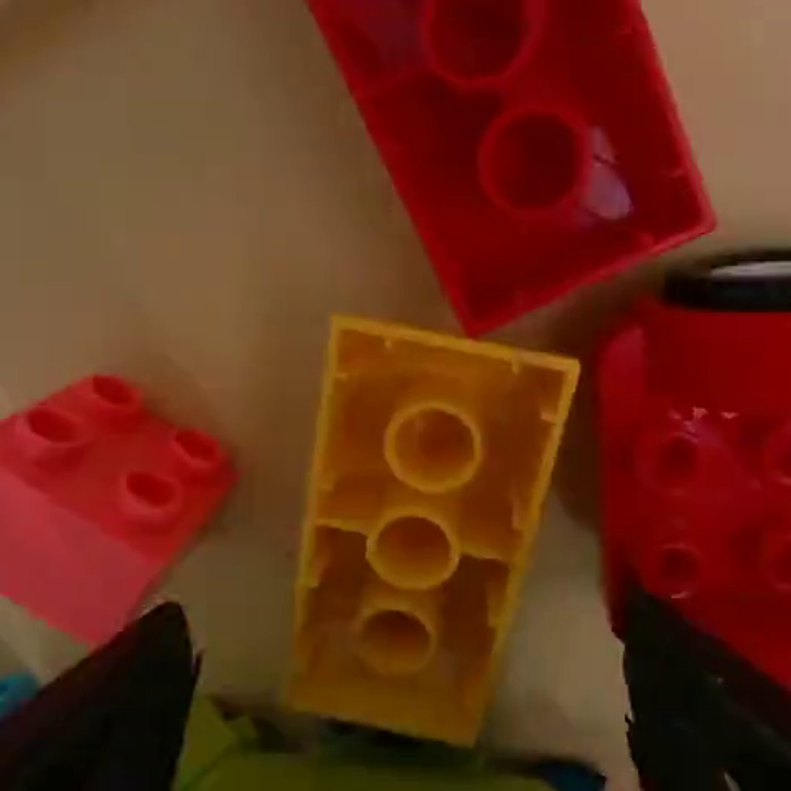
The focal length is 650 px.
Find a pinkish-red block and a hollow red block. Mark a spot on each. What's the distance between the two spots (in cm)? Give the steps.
Pinkish-red block: pixel (78, 501), depth: about 8.8 cm
Hollow red block: pixel (534, 152), depth: about 7.5 cm
Offset across the image: about 7.3 cm
Depth offset = 8.8 - 7.5 = 1.3 cm
Total distance = sqrt(offset across the image^2 + depth offset^2) = sqrt(7.3^2 + 1.3^2) = 7.4 cm
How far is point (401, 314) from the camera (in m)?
0.104
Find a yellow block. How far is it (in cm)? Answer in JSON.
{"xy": [434, 451], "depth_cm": 9.1}
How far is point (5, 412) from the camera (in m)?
0.119
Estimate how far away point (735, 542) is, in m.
0.084
